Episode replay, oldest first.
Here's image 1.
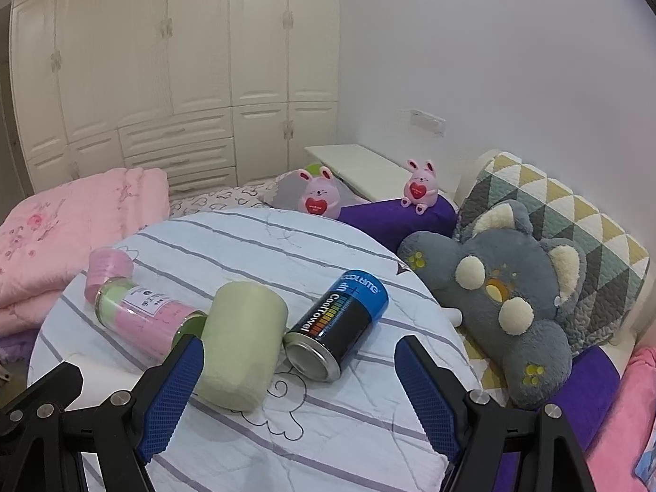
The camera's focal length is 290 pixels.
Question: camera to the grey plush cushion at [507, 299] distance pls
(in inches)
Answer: 22.7 inches.

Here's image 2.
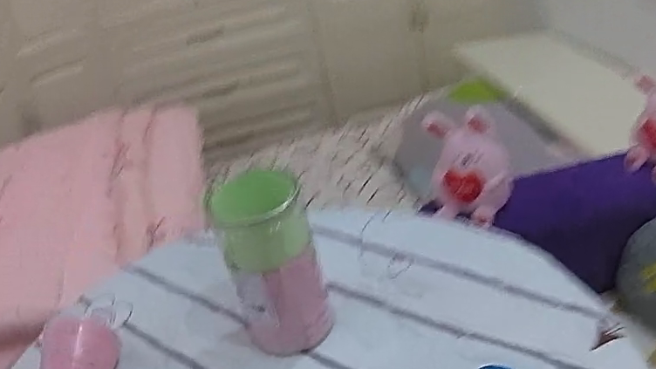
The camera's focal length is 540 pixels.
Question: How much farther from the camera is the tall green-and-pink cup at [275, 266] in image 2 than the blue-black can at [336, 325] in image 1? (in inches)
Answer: 4.4 inches.

